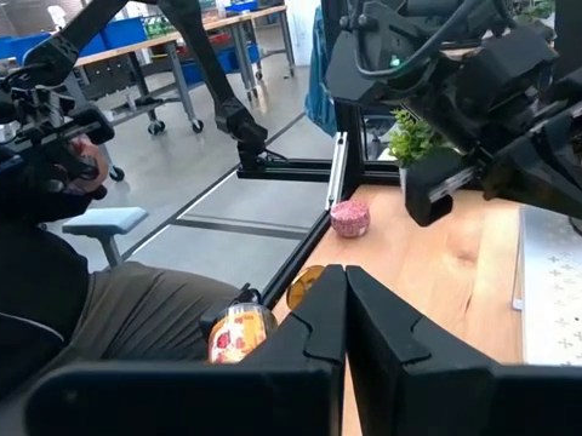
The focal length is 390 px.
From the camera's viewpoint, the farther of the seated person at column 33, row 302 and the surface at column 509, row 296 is the seated person at column 33, row 302.
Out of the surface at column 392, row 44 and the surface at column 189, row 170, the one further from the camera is the surface at column 189, row 170.
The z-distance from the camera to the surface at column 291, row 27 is 541 cm.
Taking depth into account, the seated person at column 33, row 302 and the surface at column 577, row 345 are 82 cm apart.
